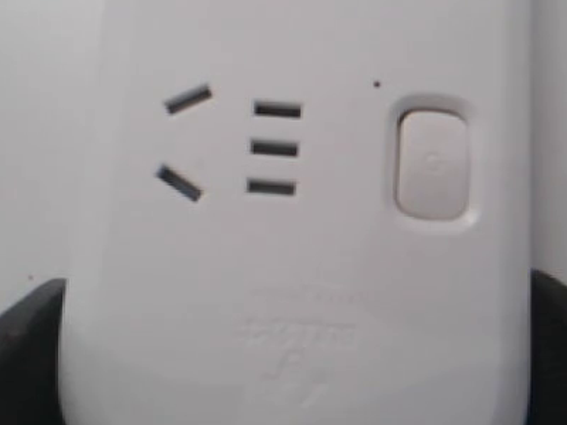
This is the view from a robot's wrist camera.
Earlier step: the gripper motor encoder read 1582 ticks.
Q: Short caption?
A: White power outlet with a button
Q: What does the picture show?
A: A close-up of a white plastic power outlet unit with dark slots and a rounded button, with dark gripper parts at the lower edges.
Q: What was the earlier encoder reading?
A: 1582 ticks
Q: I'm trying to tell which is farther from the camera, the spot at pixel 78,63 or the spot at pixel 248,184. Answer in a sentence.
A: The spot at pixel 78,63 is the more distant one.
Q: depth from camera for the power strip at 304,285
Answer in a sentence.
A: It's roughly 105 mm from the lens.
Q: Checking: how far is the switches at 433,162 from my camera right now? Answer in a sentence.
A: The switches at 433,162 sit about 109 mm away.
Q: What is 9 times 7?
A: 9 times 7 is 63.
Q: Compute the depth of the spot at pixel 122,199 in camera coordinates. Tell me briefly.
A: Roughly 106 mm from the viewpoint.
